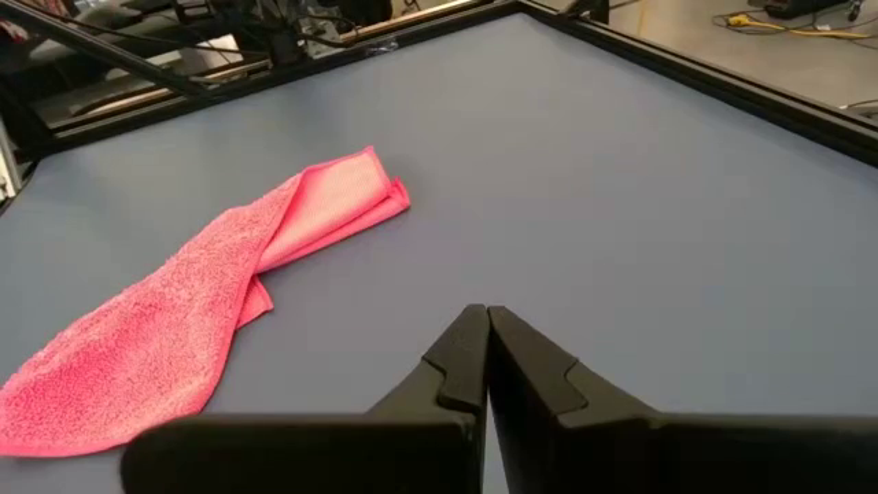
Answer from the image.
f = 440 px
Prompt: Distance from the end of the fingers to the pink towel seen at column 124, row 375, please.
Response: roughly 281 mm

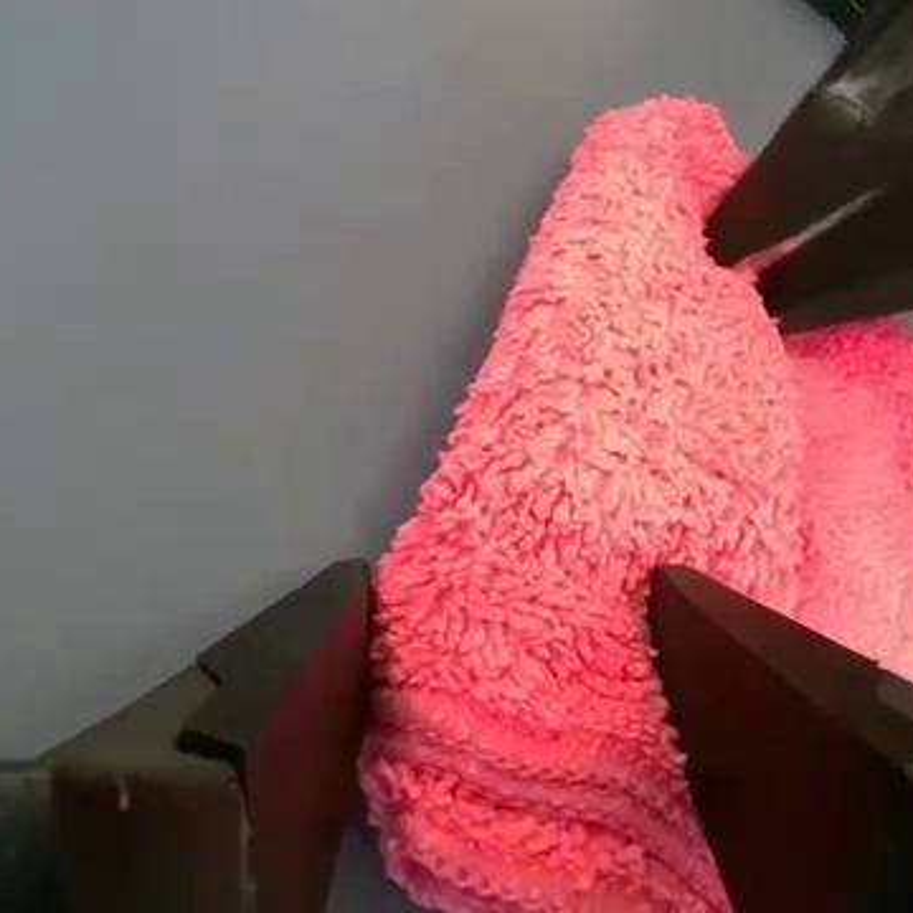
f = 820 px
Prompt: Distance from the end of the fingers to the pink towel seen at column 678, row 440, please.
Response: roughly 36 mm

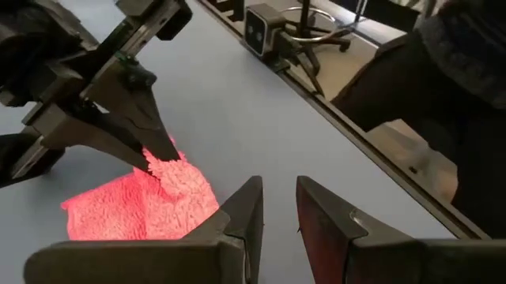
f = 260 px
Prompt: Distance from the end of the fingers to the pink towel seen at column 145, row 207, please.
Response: roughly 132 mm

